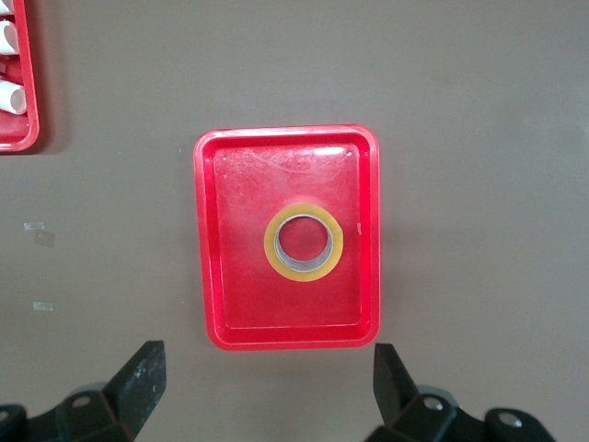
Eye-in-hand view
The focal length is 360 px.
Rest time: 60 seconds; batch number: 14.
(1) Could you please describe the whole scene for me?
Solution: A red tray holding a yellowish roll of tape sits near the middle of a plain grey surface. Part of another red tray with white cylindrical items shows at the top left, and a few small pale strips are stuck to the surface on the left. Two black gripper fingers reach in from the bottom.
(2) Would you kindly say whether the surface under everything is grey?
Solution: Yes, the surface is grey.
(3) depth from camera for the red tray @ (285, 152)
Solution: About 21.1 in
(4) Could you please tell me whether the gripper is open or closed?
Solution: The gripper is open, with its two black fingers spread apart.
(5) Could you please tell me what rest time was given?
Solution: The rest time given was 60 seconds.
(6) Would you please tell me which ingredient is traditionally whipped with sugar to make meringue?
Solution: Egg whites are traditionally whipped with sugar to make meringue.
